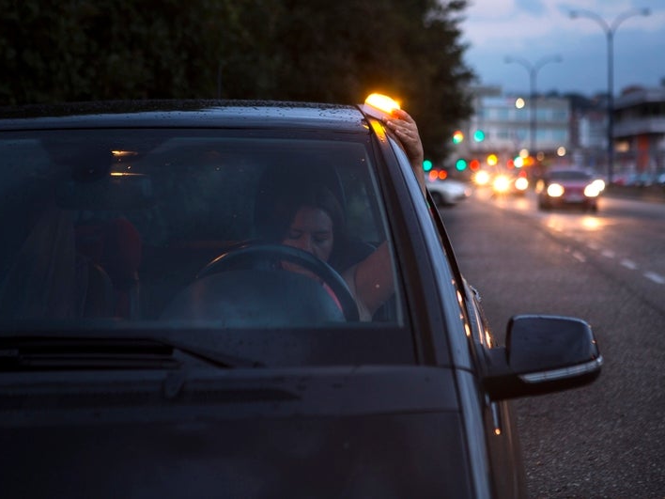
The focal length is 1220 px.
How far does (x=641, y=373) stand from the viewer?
25.7 feet

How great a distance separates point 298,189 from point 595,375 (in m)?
0.98

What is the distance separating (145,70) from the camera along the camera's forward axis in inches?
549

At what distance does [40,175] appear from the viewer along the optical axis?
2.99 metres

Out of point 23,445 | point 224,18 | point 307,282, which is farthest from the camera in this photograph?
point 224,18

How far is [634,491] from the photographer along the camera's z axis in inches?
198

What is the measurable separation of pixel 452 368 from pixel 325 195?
102 centimetres

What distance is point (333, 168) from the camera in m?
3.05

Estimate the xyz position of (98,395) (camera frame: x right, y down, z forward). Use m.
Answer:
(-0.42, 0.26, 2.21)

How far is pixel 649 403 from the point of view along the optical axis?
6.84 metres

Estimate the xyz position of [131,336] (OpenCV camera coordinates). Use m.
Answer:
(-0.40, 0.17, 2.42)

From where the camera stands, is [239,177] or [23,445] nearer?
[23,445]

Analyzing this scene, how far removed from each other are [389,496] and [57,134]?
1.38 metres

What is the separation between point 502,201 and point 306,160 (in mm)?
57105

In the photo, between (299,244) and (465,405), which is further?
(299,244)

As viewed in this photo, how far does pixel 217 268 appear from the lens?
2880 millimetres

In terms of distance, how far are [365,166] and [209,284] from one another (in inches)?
19.7

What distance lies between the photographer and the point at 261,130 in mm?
2998

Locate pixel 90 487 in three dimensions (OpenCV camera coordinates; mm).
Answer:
(-410, 403, 2067)

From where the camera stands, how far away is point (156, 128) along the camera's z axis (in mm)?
2993

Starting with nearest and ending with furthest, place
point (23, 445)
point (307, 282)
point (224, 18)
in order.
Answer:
point (23, 445) < point (307, 282) < point (224, 18)

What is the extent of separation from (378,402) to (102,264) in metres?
1.05

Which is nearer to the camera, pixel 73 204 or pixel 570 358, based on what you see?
pixel 570 358
